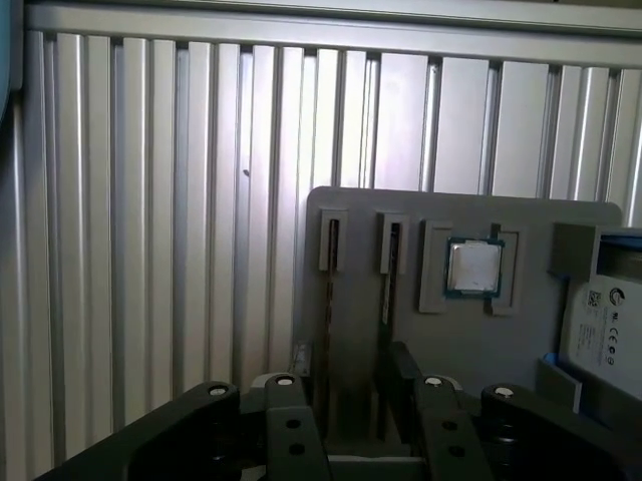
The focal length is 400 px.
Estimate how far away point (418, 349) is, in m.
0.262
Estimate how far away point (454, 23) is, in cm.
24.8
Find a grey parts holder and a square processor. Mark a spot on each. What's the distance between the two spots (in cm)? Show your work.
Grey parts holder: at (479, 341), depth ≈ 26.3 cm
Square processor: at (473, 275), depth ≈ 24.6 cm
Gap in the image plane ≈ 4.7 cm
Depth gap = 26.3 - 24.6 = 1.7 cm
Straight-line distance = √(gap in the image plane² + depth gap²) = √(4.7² + 1.7²) = 5.0 cm
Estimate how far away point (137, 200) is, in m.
0.254
